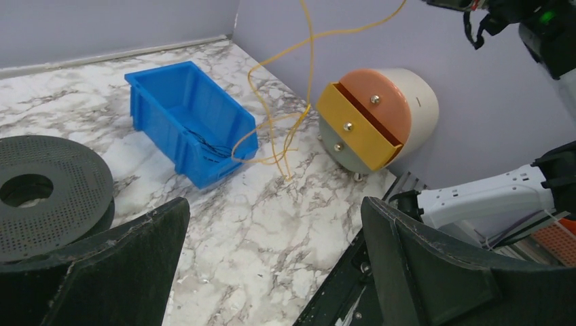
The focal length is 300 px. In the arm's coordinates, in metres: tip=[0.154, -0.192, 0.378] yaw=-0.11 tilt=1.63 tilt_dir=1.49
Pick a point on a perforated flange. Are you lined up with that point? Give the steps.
Perforated flange: pixel (53, 169)
Going straight down, the gripper lands: below the image
Offset right in the image ≈ -0.240 m
Offset up in the image ≈ 0.201 m
Image right, in the arm's axes = (cos(yaw), sin(yaw)) = (cos(-0.11), sin(-0.11)) = (0.994, -0.110)
Image up, in the arm's axes = (-sin(yaw), cos(yaw)) = (0.110, 0.994)
Move = offset right × image right + offset up × image up = -0.240 × (0.994, -0.110) + 0.201 × (0.110, 0.994) = (-0.216, 0.226) m
Target = tip + move = (0.154, -0.192) + (-0.216, 0.226) = (-0.062, 0.034) m
Length of the move = √((-0.216)² + 0.226²) = 0.313 m
Lined up (within 0.02 m)? 0.313 ≥ 0.02, so no
